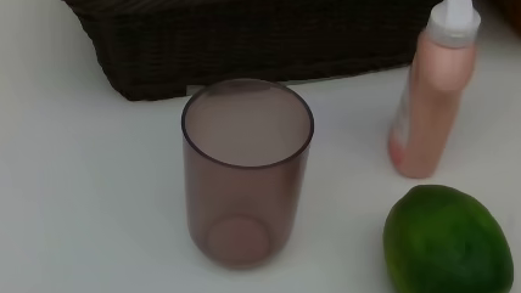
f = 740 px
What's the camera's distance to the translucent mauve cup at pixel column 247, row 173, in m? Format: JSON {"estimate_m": 0.391}
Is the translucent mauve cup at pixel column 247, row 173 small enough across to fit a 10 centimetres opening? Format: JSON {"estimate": true}
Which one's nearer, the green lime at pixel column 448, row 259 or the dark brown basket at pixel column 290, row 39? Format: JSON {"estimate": "green lime"}
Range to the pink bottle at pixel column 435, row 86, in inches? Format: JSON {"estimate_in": 17.6}
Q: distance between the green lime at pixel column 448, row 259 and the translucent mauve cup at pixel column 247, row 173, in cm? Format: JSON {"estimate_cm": 11.9}
